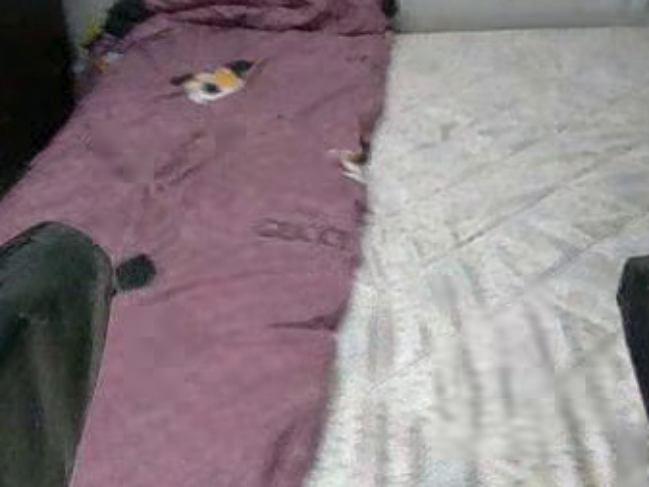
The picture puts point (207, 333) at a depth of 700 millimeters.
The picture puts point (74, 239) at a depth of 92 millimeters.
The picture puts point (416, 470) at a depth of 581 millimeters.
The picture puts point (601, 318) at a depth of 707 millimeters.
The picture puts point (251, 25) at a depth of 1278 millimeters.
